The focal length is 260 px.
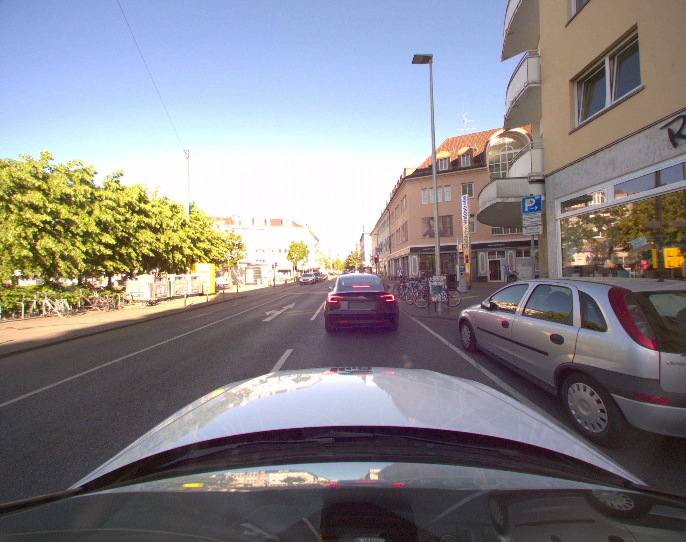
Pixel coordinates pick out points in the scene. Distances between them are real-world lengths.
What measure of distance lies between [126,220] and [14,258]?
5057 mm

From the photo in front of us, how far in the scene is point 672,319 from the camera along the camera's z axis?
2.15 m

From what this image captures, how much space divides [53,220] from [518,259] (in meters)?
30.6

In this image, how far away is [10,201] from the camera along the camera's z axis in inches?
376

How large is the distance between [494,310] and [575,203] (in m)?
7.25

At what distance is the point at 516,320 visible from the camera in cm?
327

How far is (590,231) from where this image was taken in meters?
8.19

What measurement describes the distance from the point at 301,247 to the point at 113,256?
103ft

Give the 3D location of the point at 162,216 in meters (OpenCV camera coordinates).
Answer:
(-11.63, -3.26, 16.10)

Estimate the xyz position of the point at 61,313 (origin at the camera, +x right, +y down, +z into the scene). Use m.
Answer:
(-11.42, 1.72, 10.23)

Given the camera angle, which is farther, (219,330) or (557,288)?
(219,330)

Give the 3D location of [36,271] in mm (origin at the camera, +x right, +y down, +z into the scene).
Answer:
(-12360, 100, 10176)

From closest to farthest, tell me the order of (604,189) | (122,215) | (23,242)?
1. (604,189)
2. (23,242)
3. (122,215)

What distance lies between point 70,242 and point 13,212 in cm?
191

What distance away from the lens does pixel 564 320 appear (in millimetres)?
2652

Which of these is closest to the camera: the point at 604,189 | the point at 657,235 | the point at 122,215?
the point at 604,189

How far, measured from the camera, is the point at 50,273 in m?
11.2

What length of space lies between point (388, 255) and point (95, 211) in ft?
114

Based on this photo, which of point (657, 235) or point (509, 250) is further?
point (509, 250)

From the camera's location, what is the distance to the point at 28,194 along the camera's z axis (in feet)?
32.8

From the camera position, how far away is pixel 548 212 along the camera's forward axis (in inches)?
333

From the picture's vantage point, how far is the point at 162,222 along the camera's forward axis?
16119 mm
